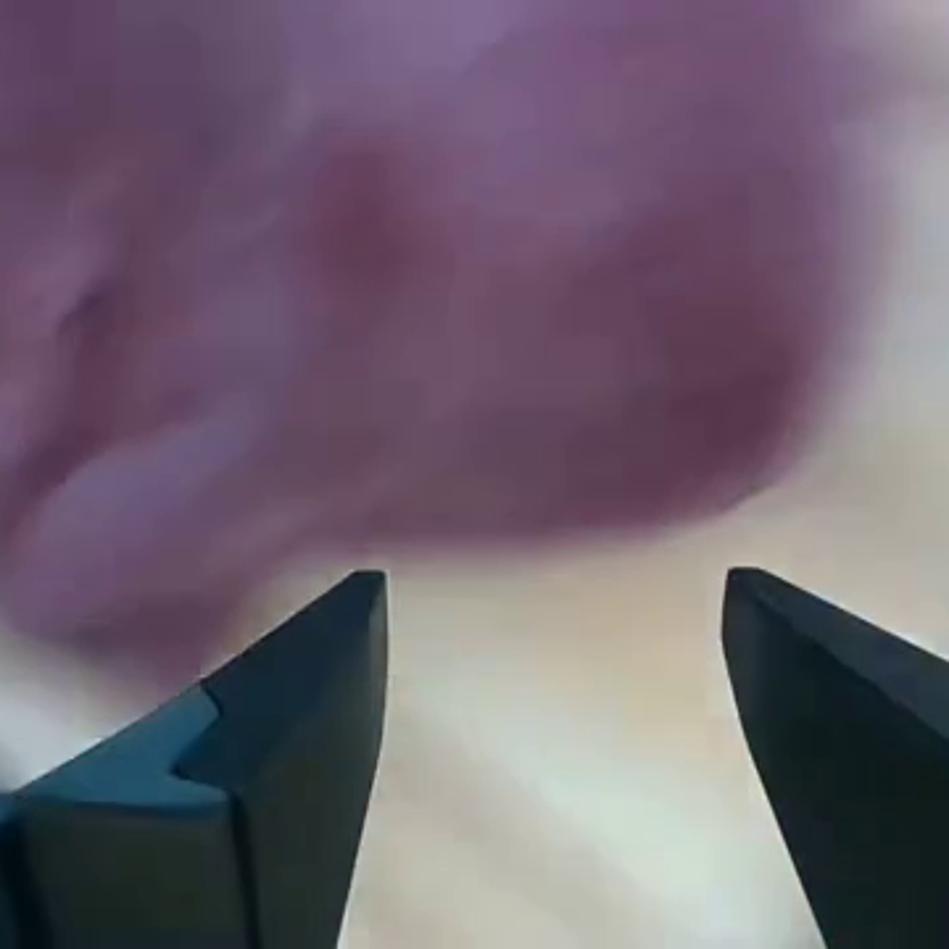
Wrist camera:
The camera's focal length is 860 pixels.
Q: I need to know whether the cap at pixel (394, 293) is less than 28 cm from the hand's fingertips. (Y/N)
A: Y.
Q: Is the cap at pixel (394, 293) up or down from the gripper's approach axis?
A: Up.
